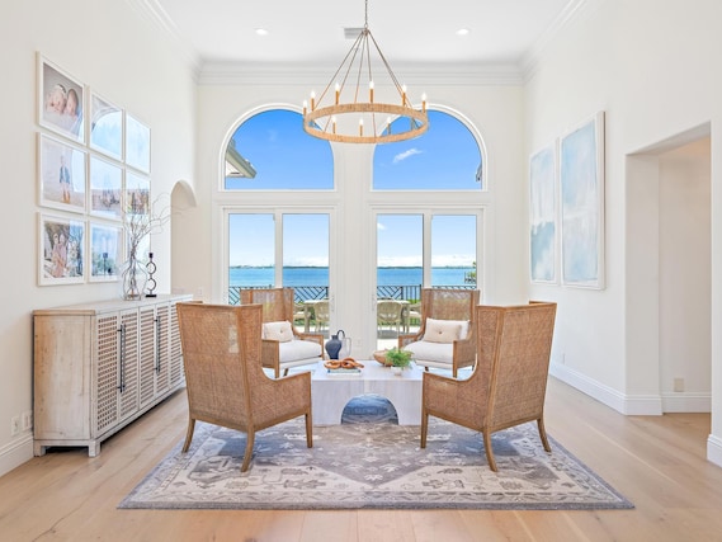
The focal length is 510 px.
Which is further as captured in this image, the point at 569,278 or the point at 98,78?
the point at 569,278

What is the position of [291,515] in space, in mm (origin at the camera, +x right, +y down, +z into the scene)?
(-368, 1288, 2663)

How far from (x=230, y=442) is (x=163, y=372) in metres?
1.33

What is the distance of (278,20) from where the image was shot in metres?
5.58

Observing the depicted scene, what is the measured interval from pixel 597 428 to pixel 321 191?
4489 millimetres

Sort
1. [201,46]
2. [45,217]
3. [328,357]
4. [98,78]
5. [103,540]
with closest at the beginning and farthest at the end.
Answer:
[103,540]
[45,217]
[98,78]
[328,357]
[201,46]

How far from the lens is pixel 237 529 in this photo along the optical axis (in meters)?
2.52

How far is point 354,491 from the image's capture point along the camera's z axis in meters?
2.91

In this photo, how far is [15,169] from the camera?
3.23 meters

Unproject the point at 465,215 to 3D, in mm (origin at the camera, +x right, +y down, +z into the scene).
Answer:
(1466, -788, 7173)

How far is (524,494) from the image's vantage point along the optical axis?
2906mm

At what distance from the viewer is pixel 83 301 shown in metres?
3.99

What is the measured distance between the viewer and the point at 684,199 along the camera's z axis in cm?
458

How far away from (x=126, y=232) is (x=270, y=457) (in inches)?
104

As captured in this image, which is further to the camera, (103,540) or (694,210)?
(694,210)

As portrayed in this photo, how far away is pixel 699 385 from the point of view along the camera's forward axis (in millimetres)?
4566

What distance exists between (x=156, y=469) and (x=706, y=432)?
13.3 feet

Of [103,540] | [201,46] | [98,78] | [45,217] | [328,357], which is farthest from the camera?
[201,46]

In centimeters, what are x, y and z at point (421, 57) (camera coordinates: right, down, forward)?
(79, -278, 663)

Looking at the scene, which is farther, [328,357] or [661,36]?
[328,357]

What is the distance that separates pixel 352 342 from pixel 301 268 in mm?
1245

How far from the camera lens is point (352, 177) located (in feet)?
23.1

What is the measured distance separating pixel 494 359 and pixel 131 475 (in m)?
2.40
